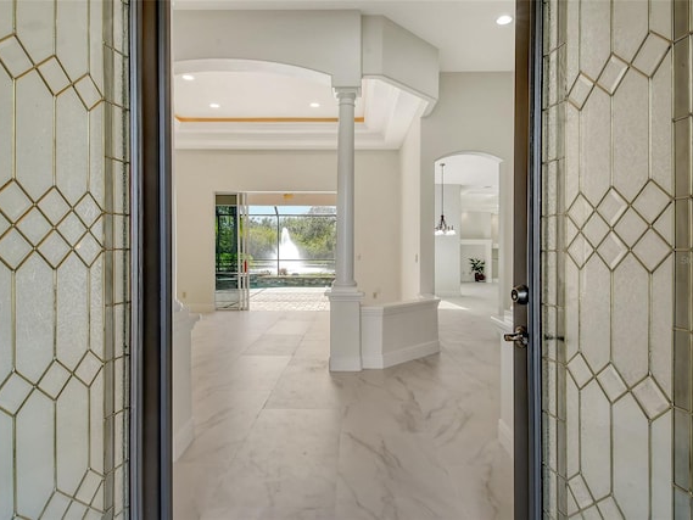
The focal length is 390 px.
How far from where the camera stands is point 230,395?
3.02 m

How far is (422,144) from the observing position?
4985 millimetres

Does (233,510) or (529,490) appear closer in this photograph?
(529,490)

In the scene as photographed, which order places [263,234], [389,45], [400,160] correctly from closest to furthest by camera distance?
[389,45] < [400,160] < [263,234]

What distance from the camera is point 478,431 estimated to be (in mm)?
2424

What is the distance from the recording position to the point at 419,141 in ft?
16.6

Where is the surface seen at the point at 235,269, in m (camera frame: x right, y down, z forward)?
(-2.10, 0.18, 7.32)

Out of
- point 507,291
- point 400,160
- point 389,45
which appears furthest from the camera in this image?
point 400,160

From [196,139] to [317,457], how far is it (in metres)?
6.33

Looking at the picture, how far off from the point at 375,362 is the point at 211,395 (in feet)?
4.95

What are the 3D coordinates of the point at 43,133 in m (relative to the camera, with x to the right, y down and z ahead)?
(-0.70, -0.29, 0.88)

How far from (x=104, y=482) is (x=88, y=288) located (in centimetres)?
55

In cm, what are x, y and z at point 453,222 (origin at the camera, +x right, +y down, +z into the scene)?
(296, -105, 1094)

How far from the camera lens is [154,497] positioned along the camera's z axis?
1196mm

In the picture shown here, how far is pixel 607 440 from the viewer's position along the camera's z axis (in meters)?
1.01

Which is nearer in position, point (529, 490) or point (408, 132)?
point (529, 490)

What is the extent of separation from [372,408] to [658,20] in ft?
8.25

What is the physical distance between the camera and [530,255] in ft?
4.08

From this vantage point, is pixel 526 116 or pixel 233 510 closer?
pixel 526 116

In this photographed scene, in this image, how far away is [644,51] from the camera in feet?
2.92

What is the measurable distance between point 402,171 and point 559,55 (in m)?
5.84

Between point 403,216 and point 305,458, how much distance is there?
17.2ft

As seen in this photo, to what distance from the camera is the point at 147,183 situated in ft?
3.83
